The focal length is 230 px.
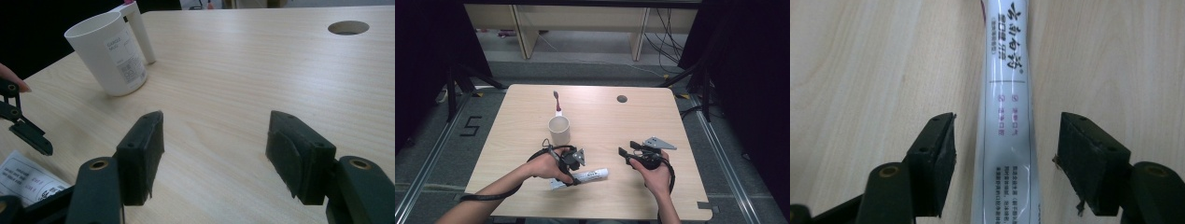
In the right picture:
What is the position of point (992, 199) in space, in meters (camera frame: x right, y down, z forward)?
(0.003, 0.044, 0.114)

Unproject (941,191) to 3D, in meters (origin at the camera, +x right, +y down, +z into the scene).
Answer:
(-0.016, 0.027, 0.077)

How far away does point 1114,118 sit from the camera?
13.9cm

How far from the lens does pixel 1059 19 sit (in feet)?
0.479

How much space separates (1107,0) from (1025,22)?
7.4 cm

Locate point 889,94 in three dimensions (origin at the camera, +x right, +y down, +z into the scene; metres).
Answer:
(-0.060, -0.011, 0.138)

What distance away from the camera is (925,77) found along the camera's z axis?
0.459ft

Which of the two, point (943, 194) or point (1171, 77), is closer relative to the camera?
point (943, 194)

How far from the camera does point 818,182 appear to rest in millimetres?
131

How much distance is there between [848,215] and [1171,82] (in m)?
0.181

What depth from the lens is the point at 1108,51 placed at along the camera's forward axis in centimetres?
14.4

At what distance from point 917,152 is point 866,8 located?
122 mm

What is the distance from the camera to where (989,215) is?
4.48 inches

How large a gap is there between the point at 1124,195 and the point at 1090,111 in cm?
7.8

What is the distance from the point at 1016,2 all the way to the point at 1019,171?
0.083 metres

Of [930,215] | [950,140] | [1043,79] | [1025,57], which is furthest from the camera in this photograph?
[1043,79]

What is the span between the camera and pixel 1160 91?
5.56 inches

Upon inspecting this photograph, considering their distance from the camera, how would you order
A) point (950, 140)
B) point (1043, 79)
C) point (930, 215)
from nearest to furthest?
1. point (930, 215)
2. point (950, 140)
3. point (1043, 79)

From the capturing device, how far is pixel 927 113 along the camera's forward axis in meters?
0.137

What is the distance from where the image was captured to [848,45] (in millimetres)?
142

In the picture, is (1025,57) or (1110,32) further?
(1110,32)

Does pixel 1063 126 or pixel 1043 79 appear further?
pixel 1043 79

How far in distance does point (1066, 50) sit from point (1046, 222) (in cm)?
10.5
